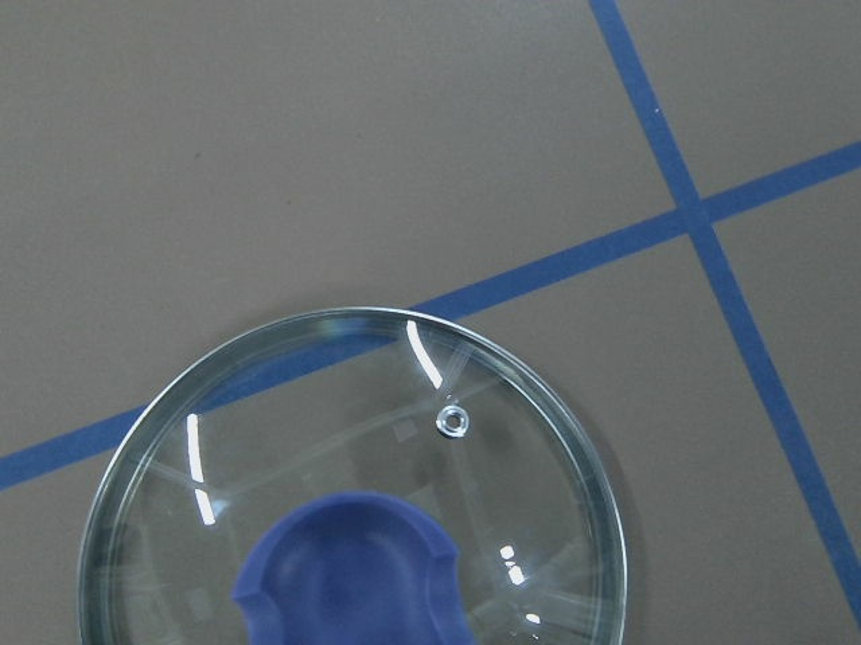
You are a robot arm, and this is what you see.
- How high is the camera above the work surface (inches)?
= 8.7
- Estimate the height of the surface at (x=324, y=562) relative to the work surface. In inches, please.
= 2.0
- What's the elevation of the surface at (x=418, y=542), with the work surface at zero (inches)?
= 2.1
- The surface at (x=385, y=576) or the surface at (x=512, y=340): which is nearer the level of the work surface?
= surface at (x=512, y=340)
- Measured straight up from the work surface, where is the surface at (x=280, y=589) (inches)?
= 2.1
